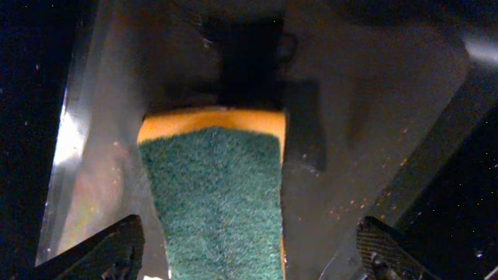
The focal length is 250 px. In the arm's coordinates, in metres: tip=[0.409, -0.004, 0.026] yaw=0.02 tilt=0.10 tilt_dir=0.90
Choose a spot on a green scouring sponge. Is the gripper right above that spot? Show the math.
Green scouring sponge: pixel (213, 166)
Where the gripper would land: (245, 185)
Error right in the picture: about -0.014 m
Error up in the picture: about 0.023 m
Picture right, in the arm's axes = (cos(yaw), sin(yaw)) = (cos(0.02), sin(0.02)) = (1.000, 0.020)
Picture up, in the arm's axes = (-sin(yaw), cos(yaw)) = (-0.020, 1.000)
Move = error right * picture right + error up * picture up = -0.014 * (1.000, 0.020) + 0.023 * (-0.020, 1.000) = (-0.014, 0.023) m
Target = tip + move = (0.409, -0.004) + (-0.014, 0.023) = (0.395, 0.019) m
Length of the move = sqrt((-0.014)^2 + 0.023^2) = 0.027 m
Lined up (within 0.02 m)? 0.027 >= 0.02, so no
